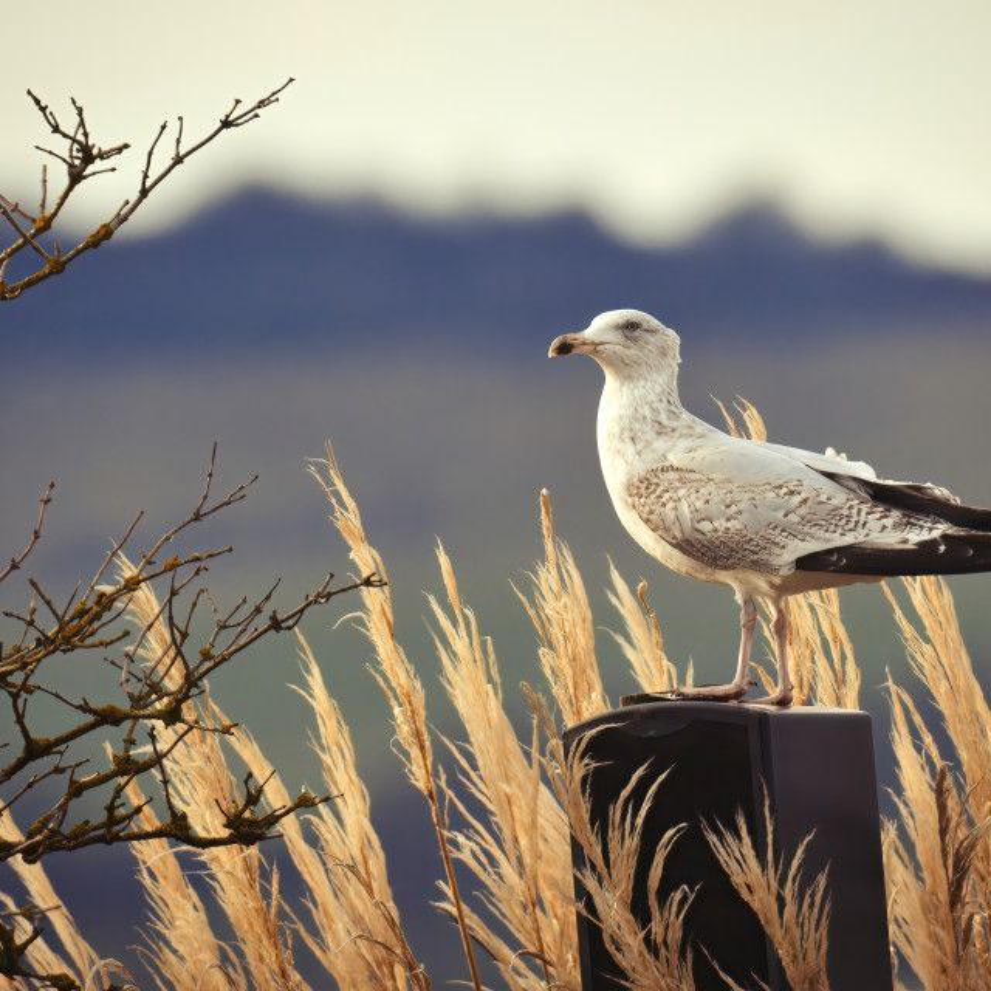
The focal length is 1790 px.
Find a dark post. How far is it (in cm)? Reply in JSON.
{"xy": [731, 784], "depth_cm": 147.8}
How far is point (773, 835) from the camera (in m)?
1.464
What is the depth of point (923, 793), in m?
1.729
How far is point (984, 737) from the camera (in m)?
1.837
